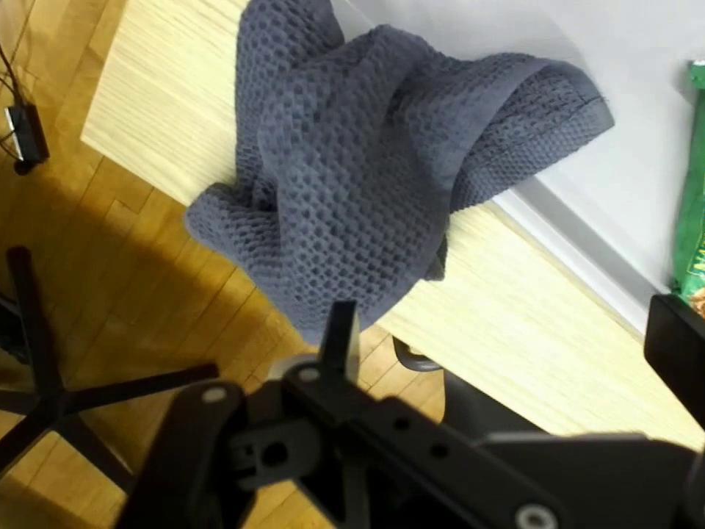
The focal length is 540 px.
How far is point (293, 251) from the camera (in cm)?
19.7
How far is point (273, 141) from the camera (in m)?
0.20
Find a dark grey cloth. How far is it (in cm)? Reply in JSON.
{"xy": [346, 173], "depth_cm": 18.4}
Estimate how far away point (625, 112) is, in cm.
24.7
